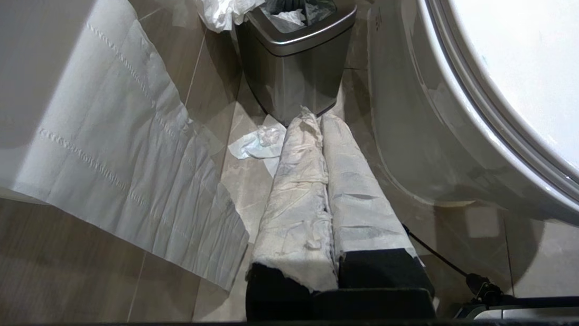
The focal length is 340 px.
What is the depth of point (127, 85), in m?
0.173
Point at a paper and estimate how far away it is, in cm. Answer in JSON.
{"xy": [70, 129], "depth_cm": 14.2}
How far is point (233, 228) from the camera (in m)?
0.471
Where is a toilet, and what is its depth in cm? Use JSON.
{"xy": [495, 27], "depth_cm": 34.0}
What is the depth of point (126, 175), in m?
0.186
